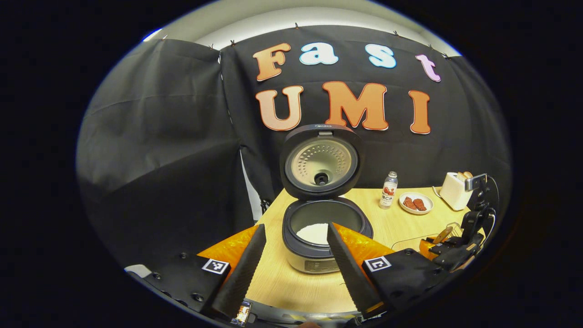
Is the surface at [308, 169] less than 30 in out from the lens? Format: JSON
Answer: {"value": true}
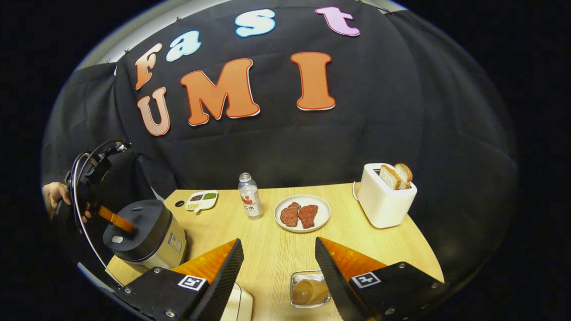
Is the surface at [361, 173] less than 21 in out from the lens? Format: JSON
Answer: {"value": false}
